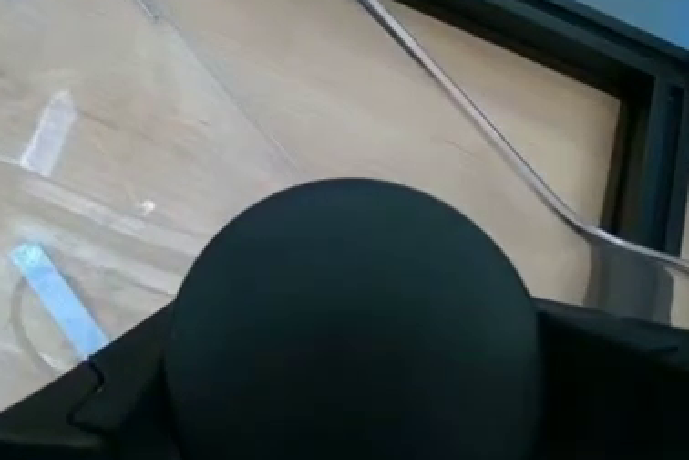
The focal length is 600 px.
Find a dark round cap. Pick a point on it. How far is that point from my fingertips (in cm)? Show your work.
Where the fingertips would meet: at (339, 314), depth ~ 10.9 cm
Dark round cap: at (354, 347), depth ~ 7.0 cm
Ahead = object depth - fingertip depth = 7.0 - 10.9 = -3.9 cm
Right of the fingertips ~ -0.2 cm
Down from the fingertips ~ -0.3 cm
Total distance = sqrt(ahead**2 + right**2 + down**2) = sqrt((-3.9)**2 + (-0.2)**2 + (-0.3)**2) = 3.9 cm
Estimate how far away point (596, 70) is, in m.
0.245
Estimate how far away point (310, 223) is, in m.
0.077
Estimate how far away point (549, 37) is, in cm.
23.9
